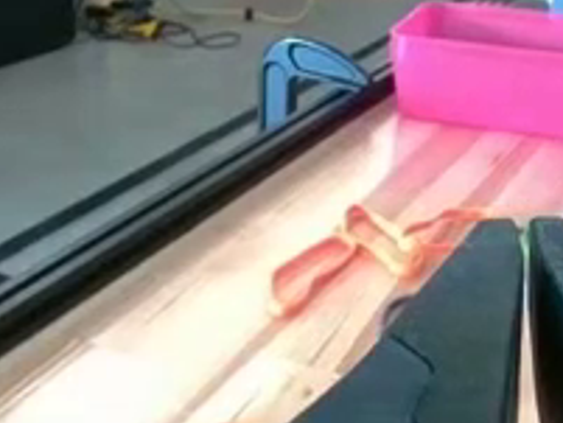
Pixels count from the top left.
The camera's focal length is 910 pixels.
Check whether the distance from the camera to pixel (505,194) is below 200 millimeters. No
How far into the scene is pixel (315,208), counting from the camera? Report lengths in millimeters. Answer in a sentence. The depth of pixel (315,208) is 549 millimeters.
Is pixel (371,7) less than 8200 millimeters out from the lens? Yes
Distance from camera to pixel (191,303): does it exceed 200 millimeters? Yes
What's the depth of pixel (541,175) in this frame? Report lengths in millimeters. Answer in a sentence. The camera depth at pixel (541,175) is 585 millimeters.
